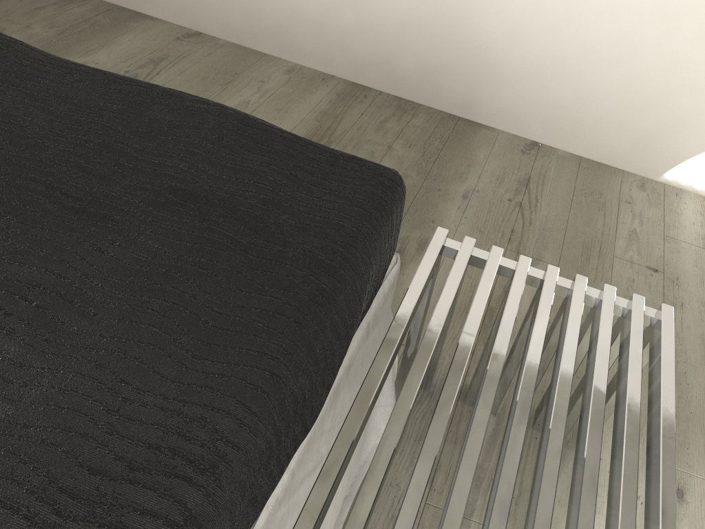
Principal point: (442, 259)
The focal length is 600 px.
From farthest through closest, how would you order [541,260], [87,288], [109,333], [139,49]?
[139,49]
[541,260]
[87,288]
[109,333]

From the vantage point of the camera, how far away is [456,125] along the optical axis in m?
2.89

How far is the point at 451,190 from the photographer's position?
2.51 metres

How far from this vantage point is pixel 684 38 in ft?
8.06

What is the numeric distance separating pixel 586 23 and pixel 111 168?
2.07 m

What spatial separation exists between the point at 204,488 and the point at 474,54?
2.41m

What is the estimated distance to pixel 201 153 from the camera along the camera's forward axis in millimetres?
1102

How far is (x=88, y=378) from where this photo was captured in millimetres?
750

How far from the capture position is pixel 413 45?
2.80m

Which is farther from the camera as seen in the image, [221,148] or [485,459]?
[485,459]

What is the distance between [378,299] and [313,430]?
13.0 inches

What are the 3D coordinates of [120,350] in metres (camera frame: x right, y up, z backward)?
(-0.42, -0.12, -0.79)

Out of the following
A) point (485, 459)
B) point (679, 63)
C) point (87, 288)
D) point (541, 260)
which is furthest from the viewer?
point (679, 63)

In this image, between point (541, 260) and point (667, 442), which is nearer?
point (667, 442)

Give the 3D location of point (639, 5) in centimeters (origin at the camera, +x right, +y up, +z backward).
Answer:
(79, 103, -243)

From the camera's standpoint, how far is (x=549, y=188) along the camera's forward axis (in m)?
2.66

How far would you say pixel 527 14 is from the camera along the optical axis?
2.57 meters

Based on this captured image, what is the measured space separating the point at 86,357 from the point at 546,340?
3.44 ft

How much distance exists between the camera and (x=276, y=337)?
2.79 feet

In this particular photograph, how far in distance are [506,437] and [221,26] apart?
2.72 metres

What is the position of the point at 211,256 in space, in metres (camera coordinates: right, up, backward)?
(-0.36, 0.01, -0.93)

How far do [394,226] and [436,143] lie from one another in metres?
1.63

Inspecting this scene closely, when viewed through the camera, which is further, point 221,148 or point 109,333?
point 221,148
